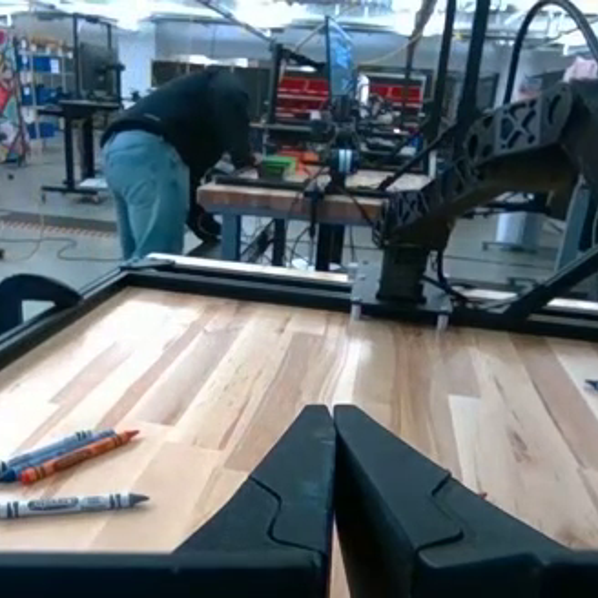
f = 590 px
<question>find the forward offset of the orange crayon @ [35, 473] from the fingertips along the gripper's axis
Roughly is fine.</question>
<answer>around 24 cm</answer>
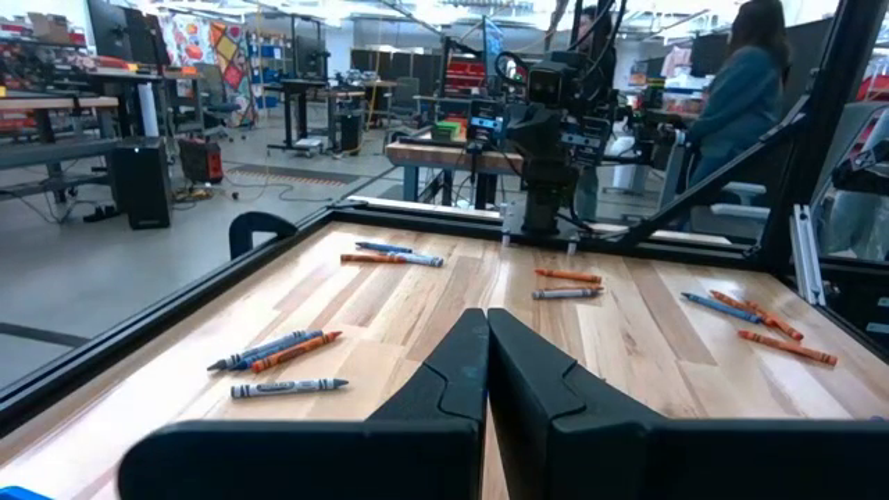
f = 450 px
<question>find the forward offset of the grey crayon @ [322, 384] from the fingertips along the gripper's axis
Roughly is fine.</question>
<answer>around 22 cm</answer>
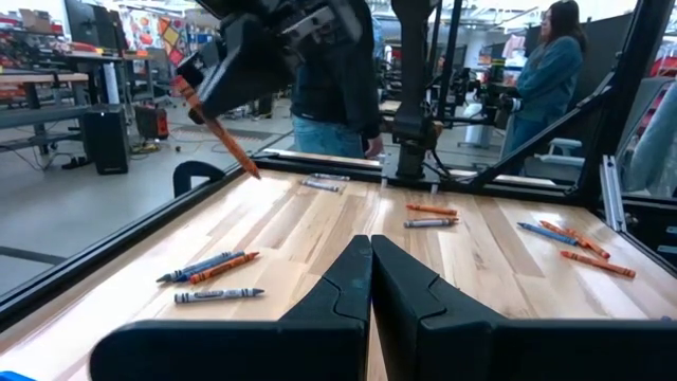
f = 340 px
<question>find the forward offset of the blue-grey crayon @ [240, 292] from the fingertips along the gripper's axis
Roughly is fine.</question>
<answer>around 22 cm</answer>
